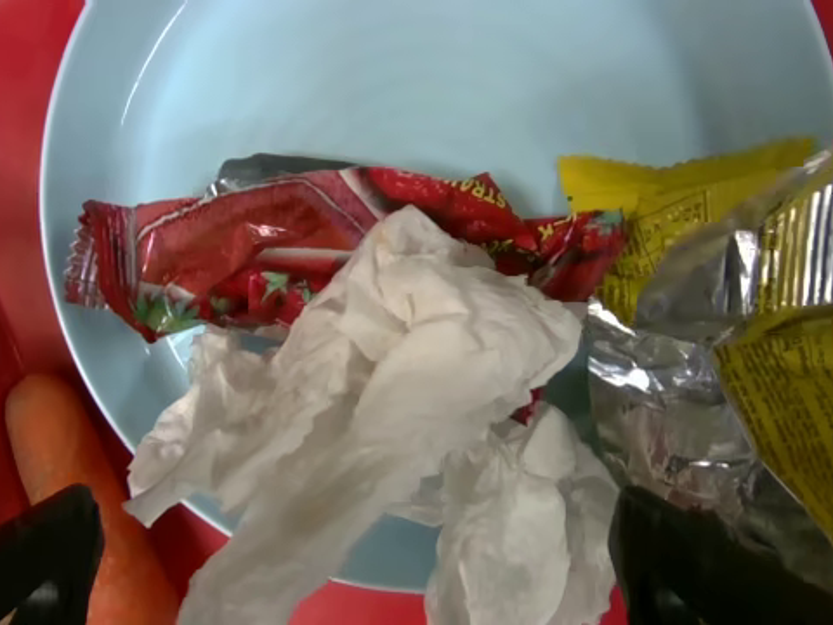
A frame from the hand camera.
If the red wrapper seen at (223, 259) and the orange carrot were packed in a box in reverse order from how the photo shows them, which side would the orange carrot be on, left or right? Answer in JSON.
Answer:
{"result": "right"}
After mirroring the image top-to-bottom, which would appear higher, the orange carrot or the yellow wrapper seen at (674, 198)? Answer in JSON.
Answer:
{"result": "the orange carrot"}
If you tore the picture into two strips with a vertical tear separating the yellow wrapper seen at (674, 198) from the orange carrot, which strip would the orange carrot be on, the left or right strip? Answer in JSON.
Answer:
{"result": "left"}
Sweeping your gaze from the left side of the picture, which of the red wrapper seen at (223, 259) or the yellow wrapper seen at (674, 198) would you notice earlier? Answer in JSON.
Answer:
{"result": "the red wrapper"}
